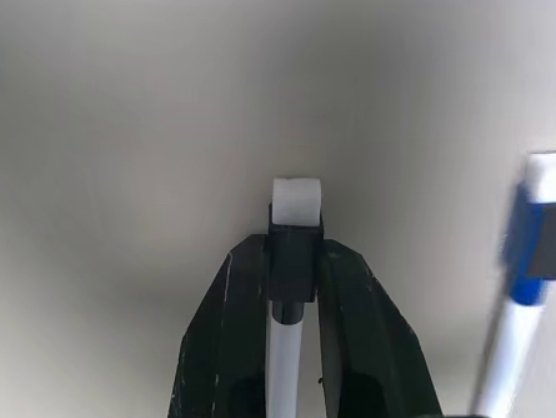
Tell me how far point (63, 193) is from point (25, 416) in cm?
11.3

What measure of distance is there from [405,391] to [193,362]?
0.035 metres

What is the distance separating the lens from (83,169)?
12.4 cm

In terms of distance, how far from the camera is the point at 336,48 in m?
0.108

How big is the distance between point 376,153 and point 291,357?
0.213ft

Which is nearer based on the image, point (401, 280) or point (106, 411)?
point (401, 280)

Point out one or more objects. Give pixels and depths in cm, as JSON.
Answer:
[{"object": "blue-capped marker", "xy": [540, 239], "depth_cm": 13.4}, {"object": "thin white pen", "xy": [294, 200], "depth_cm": 12.4}]

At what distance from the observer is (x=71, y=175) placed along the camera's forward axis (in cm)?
12.5

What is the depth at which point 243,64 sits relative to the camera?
109mm

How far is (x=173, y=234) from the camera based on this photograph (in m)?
0.136

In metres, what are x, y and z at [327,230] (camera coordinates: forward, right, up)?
(0.136, 0.013, -0.006)

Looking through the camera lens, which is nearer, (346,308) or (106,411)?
(346,308)

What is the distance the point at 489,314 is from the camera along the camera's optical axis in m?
0.154

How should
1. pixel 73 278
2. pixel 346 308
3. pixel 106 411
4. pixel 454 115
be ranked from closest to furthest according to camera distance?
pixel 346 308 → pixel 454 115 → pixel 73 278 → pixel 106 411

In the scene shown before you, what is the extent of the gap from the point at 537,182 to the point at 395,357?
0.067m

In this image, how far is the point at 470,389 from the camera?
0.175 metres

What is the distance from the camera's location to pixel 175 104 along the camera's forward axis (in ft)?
0.375

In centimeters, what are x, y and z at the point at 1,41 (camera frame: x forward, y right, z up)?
(10.5, -6.2, 3.7)
